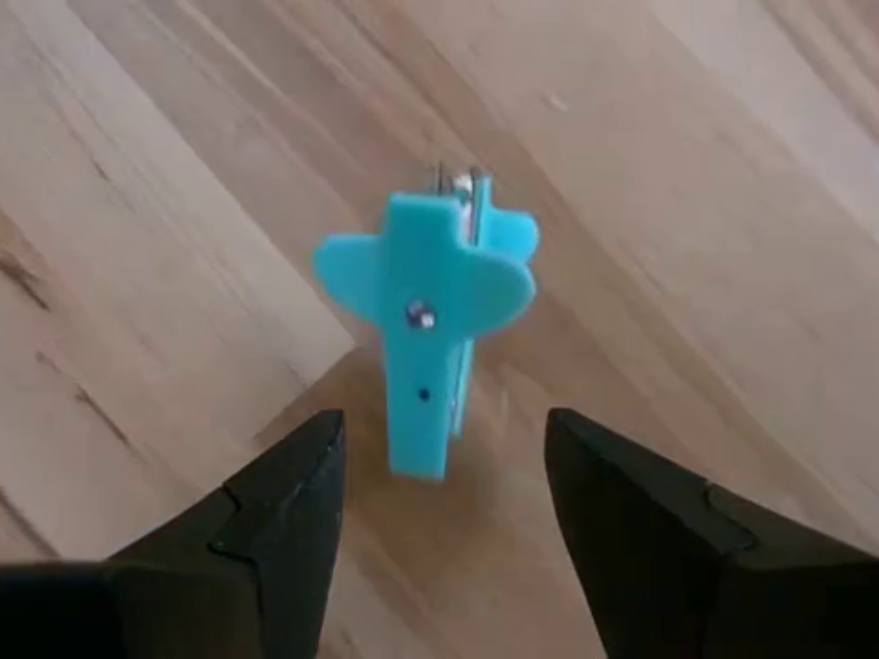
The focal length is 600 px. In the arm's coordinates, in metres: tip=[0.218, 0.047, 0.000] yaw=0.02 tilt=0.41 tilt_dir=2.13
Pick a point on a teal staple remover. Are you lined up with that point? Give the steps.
Teal staple remover: at (423, 310)
Where the gripper would land: (458, 432)
Offset right in the picture: about -0.004 m
Offset up in the picture: about 0.022 m
Picture right, in the arm's axes = (cos(yaw), sin(yaw)) = (cos(0.02), sin(0.02)) = (1.000, 0.020)
Picture up, in the arm's axes = (-sin(yaw), cos(yaw)) = (-0.020, 1.000)
Move = offset right * picture right + offset up * picture up = -0.004 * (1.000, 0.020) + 0.022 * (-0.020, 1.000) = (-0.004, 0.022) m
Target = tip + move = (0.218, 0.047) + (-0.004, 0.022) = (0.214, 0.069) m
Distance to move = sqrt((-0.004)^2 + 0.022^2) = 0.022 m
Lined up (within 0.02 m)? 0.022 >= 0.02, so no
